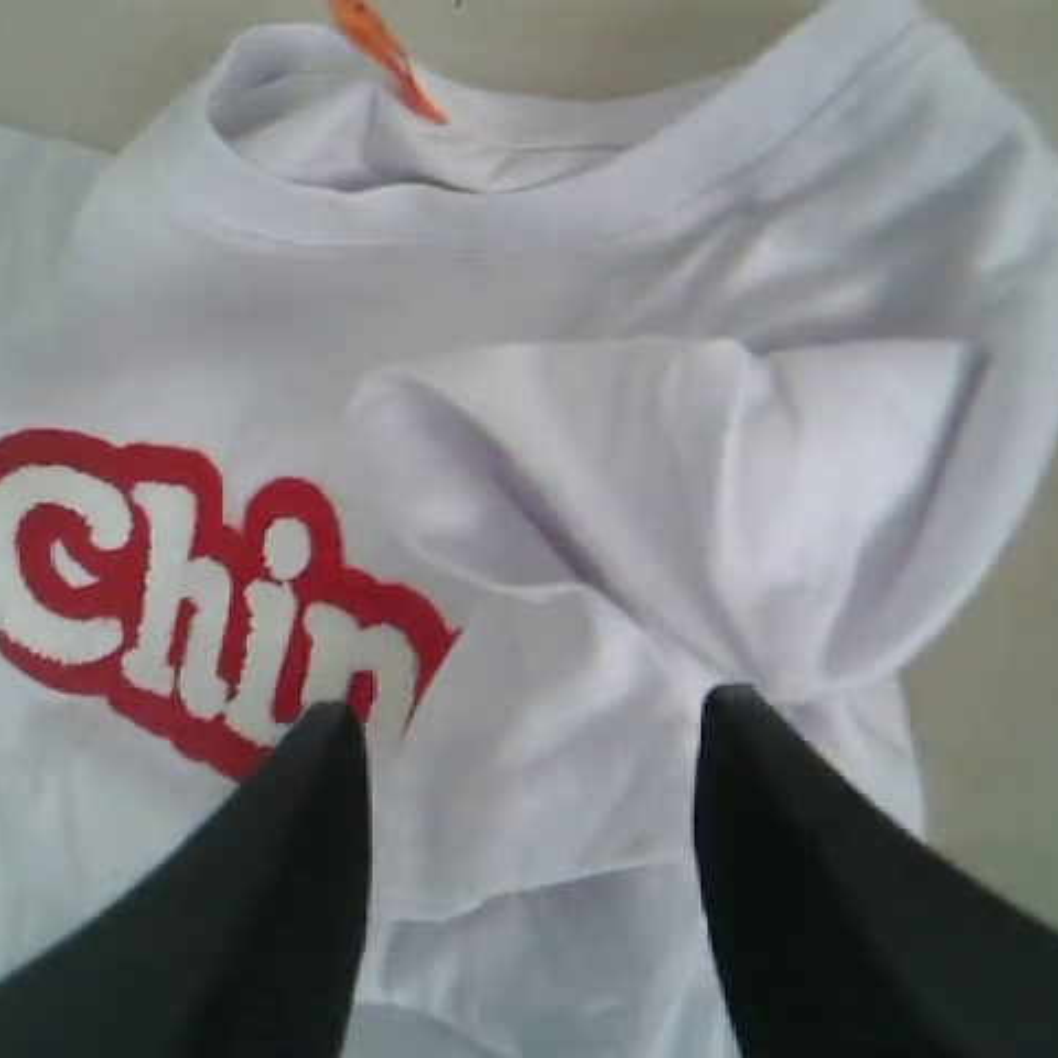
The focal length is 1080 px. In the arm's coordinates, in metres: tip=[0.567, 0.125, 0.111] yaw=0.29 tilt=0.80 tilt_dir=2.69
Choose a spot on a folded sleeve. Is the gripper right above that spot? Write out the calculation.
Folded sleeve: at (699, 488)
Going straight down, the gripper lands at: (831, 740)
Error right in the image ~ -0.005 m
Error up in the image ~ 0.041 m
Image right, in the arm's axes = (cos(yaw), sin(yaw)) = (cos(0.29), sin(0.29)) = (0.958, 0.286)
Image up, in the arm's axes = (-sin(yaw), cos(yaw)) = (-0.286, 0.958)
Move = error right * image right + error up * image up = -0.005 * (0.958, 0.286) + 0.041 * (-0.286, 0.958) = (-0.017, 0.038) m
Goal = tip + move = (0.567, 0.125) + (-0.017, 0.038) = (0.550, 0.163) m
Length of the move = sqrt((-0.017)**2 + 0.038**2) = 0.042 m
Lined up (within 0.02 m)? 0.042 >= 0.02, so no
